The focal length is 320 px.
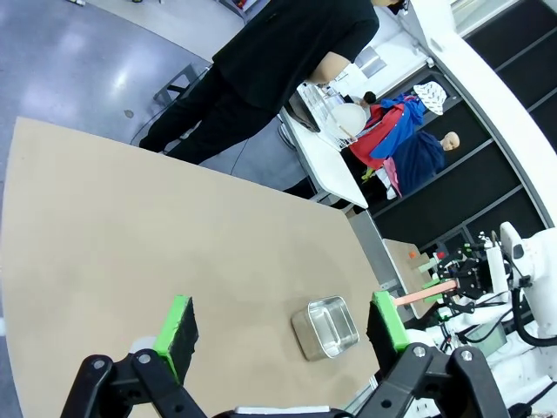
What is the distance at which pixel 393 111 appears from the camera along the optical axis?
2.07 m

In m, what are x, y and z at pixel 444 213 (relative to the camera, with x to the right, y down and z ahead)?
(2.417, -0.003, 4.161)

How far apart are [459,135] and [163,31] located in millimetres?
4141

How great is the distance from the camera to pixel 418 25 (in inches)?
150.06

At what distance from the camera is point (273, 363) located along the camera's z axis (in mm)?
527

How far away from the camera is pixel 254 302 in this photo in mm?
583

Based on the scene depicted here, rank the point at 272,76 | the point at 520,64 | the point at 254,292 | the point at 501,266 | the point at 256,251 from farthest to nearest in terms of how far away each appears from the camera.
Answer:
1. the point at 520,64
2. the point at 272,76
3. the point at 256,251
4. the point at 254,292
5. the point at 501,266

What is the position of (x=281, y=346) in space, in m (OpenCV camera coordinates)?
(0.007, 0.252, 0.569)

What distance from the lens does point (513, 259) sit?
17.31 inches

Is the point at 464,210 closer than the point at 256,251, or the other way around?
the point at 256,251

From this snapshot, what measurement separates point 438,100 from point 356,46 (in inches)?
63.15

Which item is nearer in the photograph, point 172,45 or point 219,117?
point 219,117

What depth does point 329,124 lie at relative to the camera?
199.5 cm

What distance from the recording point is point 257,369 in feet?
1.61

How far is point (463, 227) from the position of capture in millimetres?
3956

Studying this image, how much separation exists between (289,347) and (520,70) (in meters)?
5.02

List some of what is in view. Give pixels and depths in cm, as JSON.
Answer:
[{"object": "table", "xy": [157, 236], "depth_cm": 48.6}]

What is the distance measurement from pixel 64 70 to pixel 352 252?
2049mm
